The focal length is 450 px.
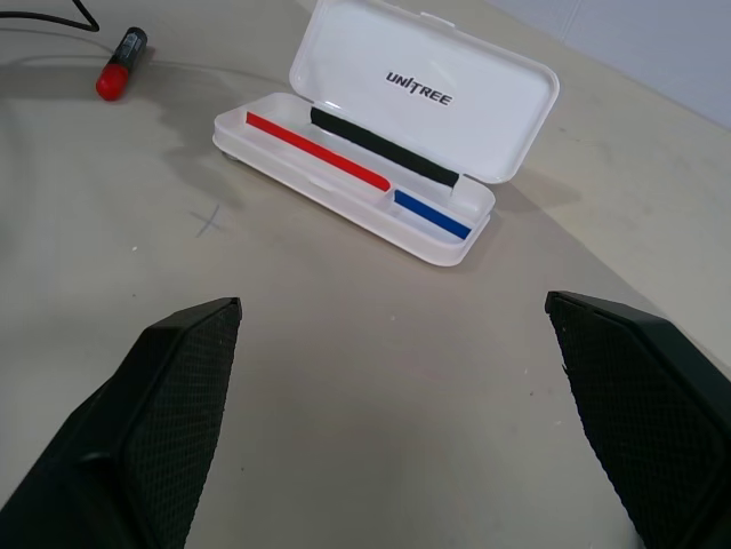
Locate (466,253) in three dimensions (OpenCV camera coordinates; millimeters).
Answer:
(65, -13, 275)

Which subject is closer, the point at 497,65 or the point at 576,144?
the point at 497,65

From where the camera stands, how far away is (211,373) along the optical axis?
0.083 metres

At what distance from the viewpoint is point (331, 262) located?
0.862 feet

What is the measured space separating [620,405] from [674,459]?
0.042 ft

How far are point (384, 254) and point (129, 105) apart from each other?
0.777 ft

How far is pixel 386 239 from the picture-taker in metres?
0.276

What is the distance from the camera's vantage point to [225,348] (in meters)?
0.092

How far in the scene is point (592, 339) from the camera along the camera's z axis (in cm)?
8.3

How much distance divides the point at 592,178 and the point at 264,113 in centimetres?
28.3

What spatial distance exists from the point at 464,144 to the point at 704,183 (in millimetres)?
273

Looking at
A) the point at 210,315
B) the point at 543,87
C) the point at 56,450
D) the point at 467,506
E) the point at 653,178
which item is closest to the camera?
the point at 56,450

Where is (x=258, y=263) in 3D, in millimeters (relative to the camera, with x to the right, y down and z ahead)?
(-57, -6, 253)

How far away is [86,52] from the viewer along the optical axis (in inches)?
15.30

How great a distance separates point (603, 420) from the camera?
0.260 feet

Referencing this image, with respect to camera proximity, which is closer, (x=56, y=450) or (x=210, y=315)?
(x=56, y=450)

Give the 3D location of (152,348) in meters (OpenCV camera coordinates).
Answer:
(-0.032, 0.012, 0.070)

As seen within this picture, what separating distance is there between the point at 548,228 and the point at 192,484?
306 mm

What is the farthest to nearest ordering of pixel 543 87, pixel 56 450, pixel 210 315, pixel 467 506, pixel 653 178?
pixel 653 178, pixel 543 87, pixel 467 506, pixel 210 315, pixel 56 450

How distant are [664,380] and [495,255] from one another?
0.750 ft

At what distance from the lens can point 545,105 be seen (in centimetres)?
30.4

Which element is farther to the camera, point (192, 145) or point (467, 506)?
point (192, 145)

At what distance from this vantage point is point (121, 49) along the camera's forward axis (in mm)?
362
